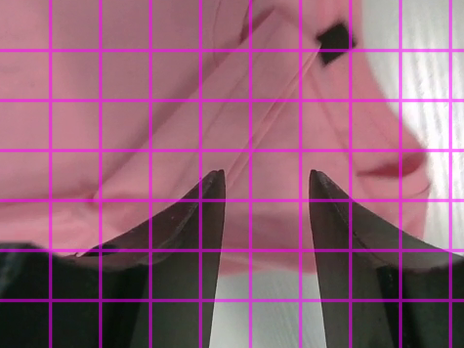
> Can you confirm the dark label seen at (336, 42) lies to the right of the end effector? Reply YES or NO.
YES
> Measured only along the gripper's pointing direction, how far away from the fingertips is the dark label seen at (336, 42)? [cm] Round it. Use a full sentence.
Only counting the approach direction, the dark label seen at (336, 42) is forward of the fingertip plane by 9 cm.
